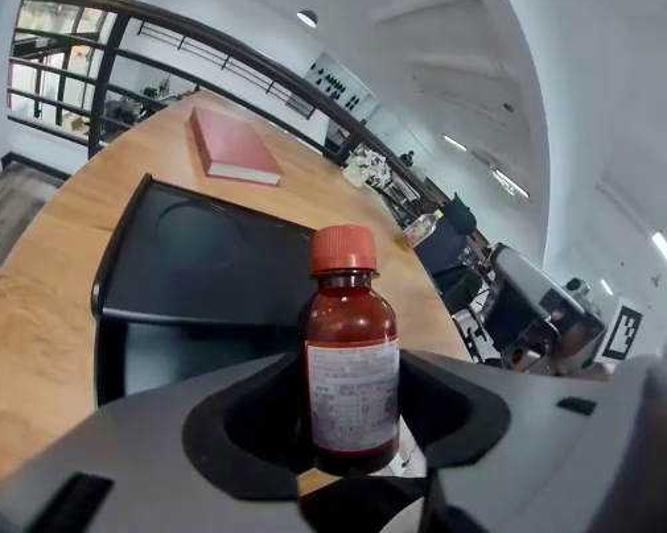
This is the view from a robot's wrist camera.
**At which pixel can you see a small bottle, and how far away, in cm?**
(350, 366), 7.0 centimeters

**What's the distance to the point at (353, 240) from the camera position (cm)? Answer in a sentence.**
The point at (353, 240) has a depth from the camera of 8.5 centimeters.

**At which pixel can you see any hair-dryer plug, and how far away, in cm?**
The camera can't see the hair-dryer plug from here.

